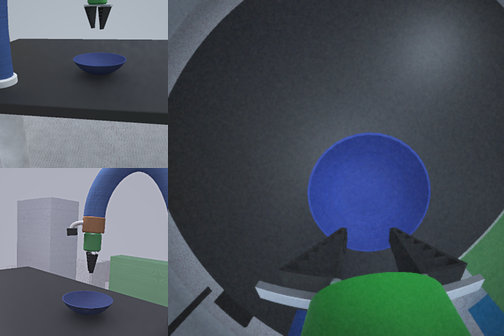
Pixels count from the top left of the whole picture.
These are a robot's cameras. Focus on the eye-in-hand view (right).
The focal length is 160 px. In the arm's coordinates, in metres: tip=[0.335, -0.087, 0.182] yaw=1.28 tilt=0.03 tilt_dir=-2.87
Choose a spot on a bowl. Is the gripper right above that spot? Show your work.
Bowl: pixel (368, 190)
Going straight down, the gripper lands at: (363, 193)
Offset right in the picture ≈ 0.008 m
Offset up in the picture ≈ 0.005 m
Picture right, in the arm's axes = (cos(yaw), sin(yaw)) = (cos(1.28), sin(1.28)) = (0.287, 0.958)
Picture up, in the arm's axes = (-sin(yaw), cos(yaw)) = (-0.958, 0.287)
Move = offset right × picture right + offset up × picture up = 0.008 × (0.287, 0.958) + 0.005 × (-0.958, 0.287) = (-0.002, 0.009) m
New position = tip + move = (0.335, -0.087) + (-0.002, 0.009) = (0.333, -0.078) m
Distance to move = √((-0.002)² + 0.009²) = 0.009 m
Lined up (within 0.02 m)? 0.009 < 0.02, so yes
